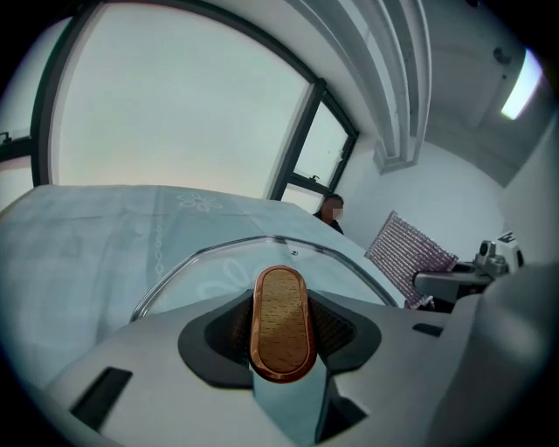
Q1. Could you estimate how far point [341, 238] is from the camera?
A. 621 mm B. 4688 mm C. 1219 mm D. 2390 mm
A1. A.

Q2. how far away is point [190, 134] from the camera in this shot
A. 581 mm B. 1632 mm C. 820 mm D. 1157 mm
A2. A.

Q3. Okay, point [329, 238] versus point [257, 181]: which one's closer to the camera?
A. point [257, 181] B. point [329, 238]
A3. B.

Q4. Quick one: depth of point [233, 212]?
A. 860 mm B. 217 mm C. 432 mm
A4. C.

